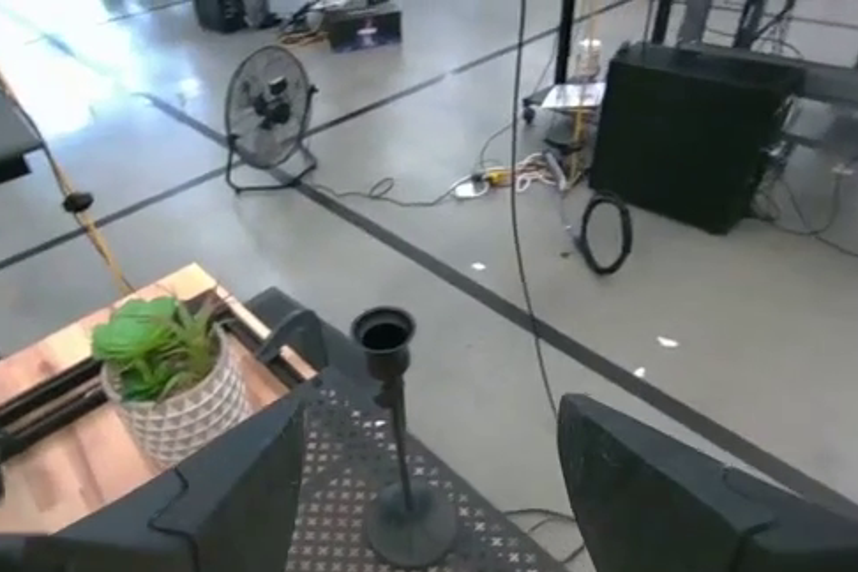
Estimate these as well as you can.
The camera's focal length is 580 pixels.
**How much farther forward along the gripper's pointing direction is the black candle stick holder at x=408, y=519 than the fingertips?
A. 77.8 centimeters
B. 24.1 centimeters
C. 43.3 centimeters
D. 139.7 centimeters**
B

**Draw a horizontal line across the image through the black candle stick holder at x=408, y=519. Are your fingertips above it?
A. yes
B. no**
A

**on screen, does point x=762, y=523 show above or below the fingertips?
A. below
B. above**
A

